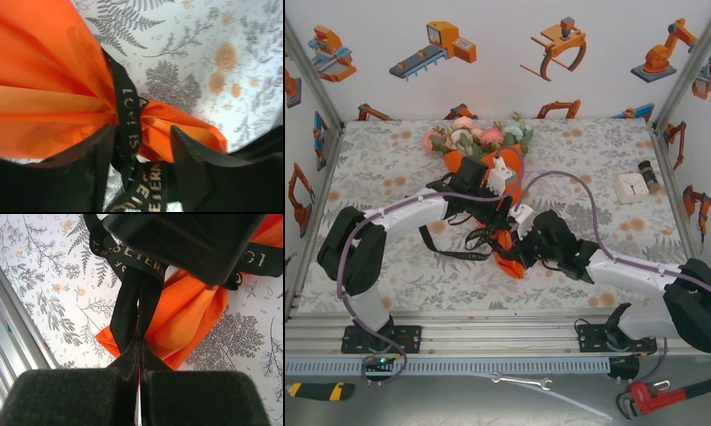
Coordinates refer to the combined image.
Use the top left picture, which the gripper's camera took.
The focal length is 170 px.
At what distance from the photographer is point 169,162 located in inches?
7.01

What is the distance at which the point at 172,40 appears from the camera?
227mm

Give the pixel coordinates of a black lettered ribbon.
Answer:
(129, 116)

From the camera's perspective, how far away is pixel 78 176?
0.071m

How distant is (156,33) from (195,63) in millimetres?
71

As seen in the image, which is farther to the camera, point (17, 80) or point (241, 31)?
point (241, 31)

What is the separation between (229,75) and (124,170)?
0.698 feet

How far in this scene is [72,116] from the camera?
15.5 centimetres

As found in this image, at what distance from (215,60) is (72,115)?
0.683 ft

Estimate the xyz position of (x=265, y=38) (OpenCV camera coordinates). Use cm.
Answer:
(20.1, -10.8, 27.3)

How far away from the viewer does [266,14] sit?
0.879 feet

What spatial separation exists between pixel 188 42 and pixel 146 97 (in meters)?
0.095

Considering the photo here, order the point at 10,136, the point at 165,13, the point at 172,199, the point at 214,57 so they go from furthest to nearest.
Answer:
the point at 214,57, the point at 165,13, the point at 172,199, the point at 10,136

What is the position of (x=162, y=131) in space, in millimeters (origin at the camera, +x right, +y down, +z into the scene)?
(24, 27, 185)

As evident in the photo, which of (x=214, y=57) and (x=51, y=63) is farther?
(x=214, y=57)

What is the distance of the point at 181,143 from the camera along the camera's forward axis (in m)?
0.105

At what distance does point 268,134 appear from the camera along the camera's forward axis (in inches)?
6.45

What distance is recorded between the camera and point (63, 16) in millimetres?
137
